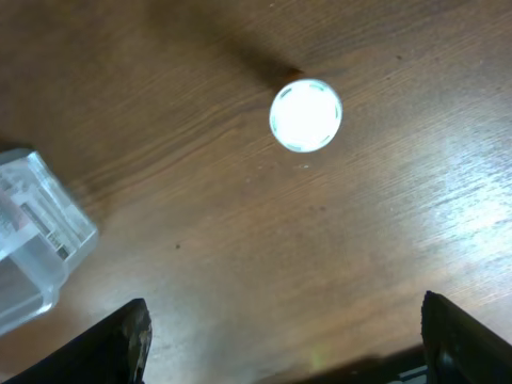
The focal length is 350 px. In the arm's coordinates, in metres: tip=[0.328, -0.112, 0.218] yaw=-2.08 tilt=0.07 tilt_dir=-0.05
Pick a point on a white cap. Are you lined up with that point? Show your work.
White cap: at (307, 102)
Where the gripper would land: (281, 138)
Offset right in the picture ≈ 0.013 m
Offset up in the picture ≈ 0.048 m
Picture right, in the arm's axes = (cos(yaw), sin(yaw)) = (cos(-2.08), sin(-2.08)) = (-0.487, -0.873)
Picture up, in the arm's axes = (-sin(yaw), cos(yaw)) = (0.873, -0.487)
Move = offset right × picture right + offset up × picture up = 0.013 × (-0.487, -0.873) + 0.048 × (0.873, -0.487) = (0.036, -0.035) m
New position = tip + move = (0.328, -0.112) + (0.036, -0.035) = (0.364, -0.147) m
Length of the move = √(0.036² + (-0.035)²) = 0.050 m
Lined up (within 0.02 m)? 0.050 ≥ 0.02, so no
